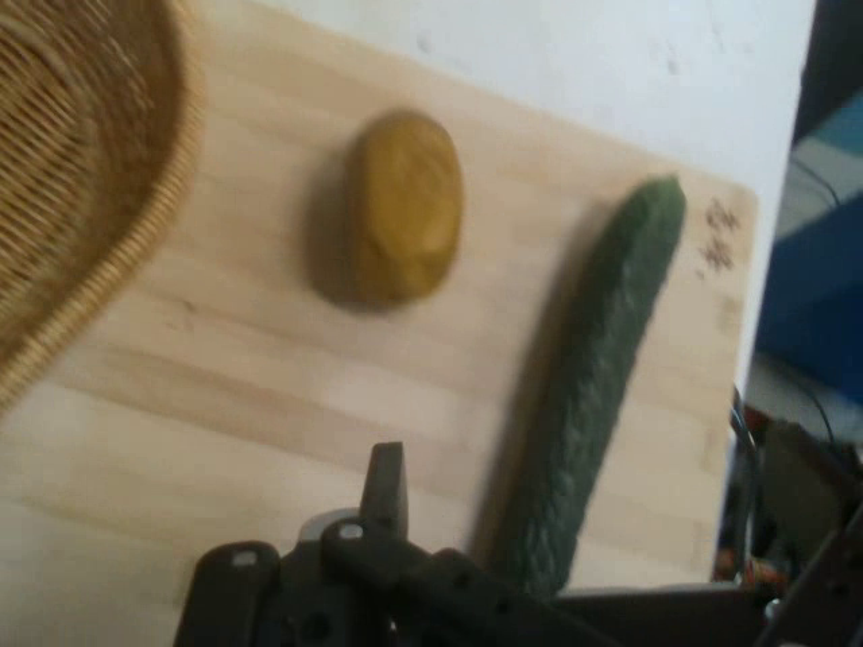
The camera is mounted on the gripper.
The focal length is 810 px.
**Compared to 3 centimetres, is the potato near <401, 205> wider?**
yes

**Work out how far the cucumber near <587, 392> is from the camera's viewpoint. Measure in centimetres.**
Somewhere near 35 centimetres.

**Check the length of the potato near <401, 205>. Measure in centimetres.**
9 centimetres or so.

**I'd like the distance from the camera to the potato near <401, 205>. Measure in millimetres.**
It's about 334 millimetres away.

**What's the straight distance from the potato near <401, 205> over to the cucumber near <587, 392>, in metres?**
That's roughly 0.11 metres.

